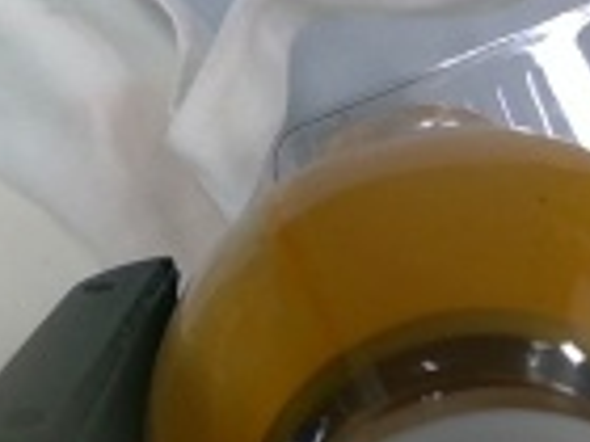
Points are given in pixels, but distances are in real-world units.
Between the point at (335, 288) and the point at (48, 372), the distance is 1 inch.
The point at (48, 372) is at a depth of 3 inches.
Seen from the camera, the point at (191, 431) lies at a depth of 3 inches.
